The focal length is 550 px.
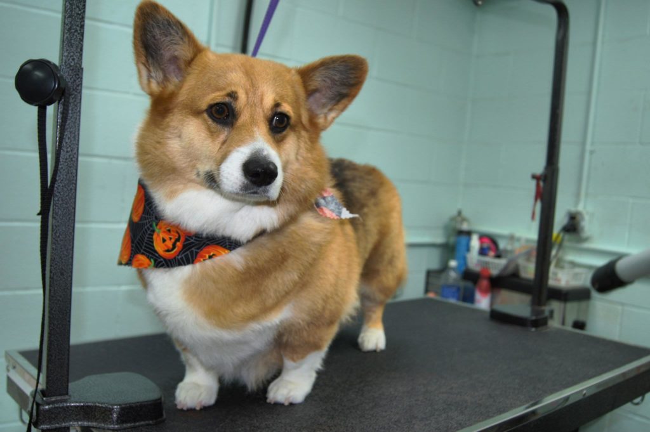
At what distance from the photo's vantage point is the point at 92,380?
1.06 meters

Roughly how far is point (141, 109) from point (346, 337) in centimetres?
111

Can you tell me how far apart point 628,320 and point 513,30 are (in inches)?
64.4

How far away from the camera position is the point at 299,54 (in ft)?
8.09

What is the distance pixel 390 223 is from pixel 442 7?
1.85m

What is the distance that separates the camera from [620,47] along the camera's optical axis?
8.30 ft

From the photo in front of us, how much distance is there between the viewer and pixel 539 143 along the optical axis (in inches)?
114

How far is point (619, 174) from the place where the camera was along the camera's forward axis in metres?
2.50

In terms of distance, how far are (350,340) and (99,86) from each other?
4.02ft

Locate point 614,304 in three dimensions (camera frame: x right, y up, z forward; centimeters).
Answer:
(129, -40, 247)

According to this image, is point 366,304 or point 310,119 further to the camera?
point 366,304

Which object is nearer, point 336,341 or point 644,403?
point 336,341

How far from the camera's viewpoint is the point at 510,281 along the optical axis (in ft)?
8.62

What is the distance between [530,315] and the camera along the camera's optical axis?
198 cm

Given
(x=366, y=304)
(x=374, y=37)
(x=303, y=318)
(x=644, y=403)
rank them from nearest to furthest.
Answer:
(x=303, y=318)
(x=366, y=304)
(x=644, y=403)
(x=374, y=37)

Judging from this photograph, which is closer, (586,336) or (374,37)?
(586,336)

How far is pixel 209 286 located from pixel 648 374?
1331 mm

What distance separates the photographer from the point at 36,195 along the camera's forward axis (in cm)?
183

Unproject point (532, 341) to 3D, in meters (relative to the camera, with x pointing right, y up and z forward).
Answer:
(0.68, -0.41, 1.80)

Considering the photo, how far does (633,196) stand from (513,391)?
1526 mm

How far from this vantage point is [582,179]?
2643 millimetres

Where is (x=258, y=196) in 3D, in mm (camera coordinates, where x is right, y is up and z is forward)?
(-127, 37, 1053)

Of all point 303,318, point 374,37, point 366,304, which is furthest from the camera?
point 374,37
